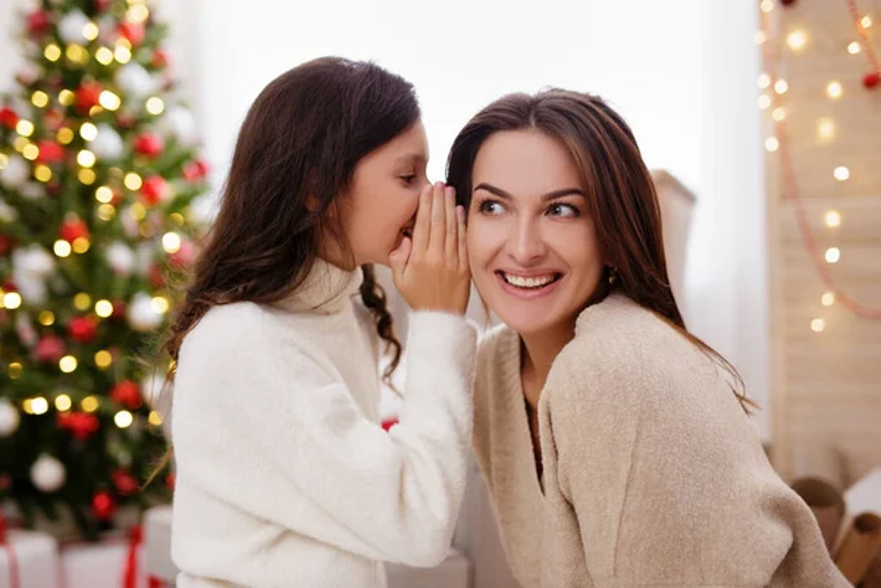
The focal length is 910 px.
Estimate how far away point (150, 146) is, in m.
2.96
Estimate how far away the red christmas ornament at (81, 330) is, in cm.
286.3
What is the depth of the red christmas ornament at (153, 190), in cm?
294.9
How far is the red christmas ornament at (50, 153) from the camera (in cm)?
283.6
